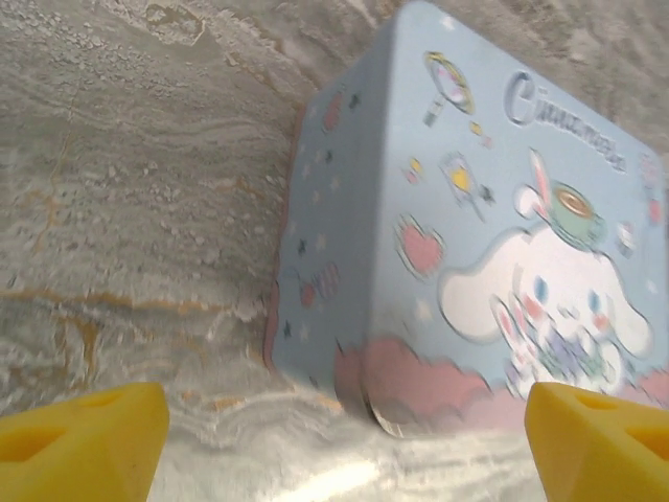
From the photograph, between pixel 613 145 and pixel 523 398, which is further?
pixel 613 145

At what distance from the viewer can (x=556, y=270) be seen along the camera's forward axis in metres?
0.148

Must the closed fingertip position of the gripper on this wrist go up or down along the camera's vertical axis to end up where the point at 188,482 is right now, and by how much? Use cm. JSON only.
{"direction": "down", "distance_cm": 4.8}

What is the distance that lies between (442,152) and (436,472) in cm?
16.4

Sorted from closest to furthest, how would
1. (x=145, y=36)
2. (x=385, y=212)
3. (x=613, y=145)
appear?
1. (x=385, y=212)
2. (x=145, y=36)
3. (x=613, y=145)

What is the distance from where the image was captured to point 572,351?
0.486 feet

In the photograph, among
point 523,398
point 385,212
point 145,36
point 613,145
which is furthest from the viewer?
point 613,145

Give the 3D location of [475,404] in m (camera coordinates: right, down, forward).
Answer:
(0.040, 0.045, 0.120)

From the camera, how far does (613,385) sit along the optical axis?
6.32 inches

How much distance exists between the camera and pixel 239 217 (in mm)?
167

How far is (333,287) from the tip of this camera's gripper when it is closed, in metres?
0.038

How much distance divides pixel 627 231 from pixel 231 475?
0.194 m

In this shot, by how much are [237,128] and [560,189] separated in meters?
0.130

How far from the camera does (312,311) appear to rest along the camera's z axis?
0.434 feet

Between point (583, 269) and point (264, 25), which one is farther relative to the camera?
point (264, 25)

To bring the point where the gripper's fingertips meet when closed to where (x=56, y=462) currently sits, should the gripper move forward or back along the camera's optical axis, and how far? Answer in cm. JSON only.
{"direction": "back", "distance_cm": 3.3}

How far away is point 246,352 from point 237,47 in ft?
0.420

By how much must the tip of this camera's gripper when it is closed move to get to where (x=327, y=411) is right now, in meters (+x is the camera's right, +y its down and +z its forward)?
(-0.006, 0.034, 0.085)

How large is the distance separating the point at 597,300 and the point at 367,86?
122 millimetres

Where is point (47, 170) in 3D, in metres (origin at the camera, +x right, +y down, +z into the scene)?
(-0.097, -0.027, 0.134)

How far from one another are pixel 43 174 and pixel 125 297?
0.048 meters

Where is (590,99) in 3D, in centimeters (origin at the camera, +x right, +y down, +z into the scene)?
(20.2, -12.3, 32.8)

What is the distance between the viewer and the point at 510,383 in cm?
12.9

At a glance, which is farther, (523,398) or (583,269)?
(583,269)

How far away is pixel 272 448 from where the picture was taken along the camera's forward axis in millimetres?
163

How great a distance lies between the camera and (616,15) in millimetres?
370

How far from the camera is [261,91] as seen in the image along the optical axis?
178mm
